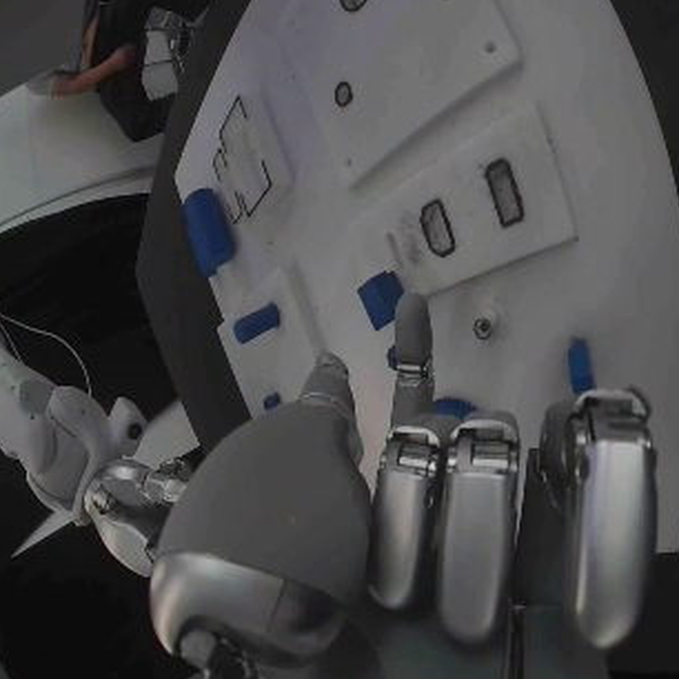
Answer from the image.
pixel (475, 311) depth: 0.149 m
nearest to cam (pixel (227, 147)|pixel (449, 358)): Pixel (449, 358)
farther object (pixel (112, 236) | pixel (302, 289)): Pixel (112, 236)
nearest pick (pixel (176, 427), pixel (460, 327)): Pixel (460, 327)
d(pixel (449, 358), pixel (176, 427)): 1.522 m
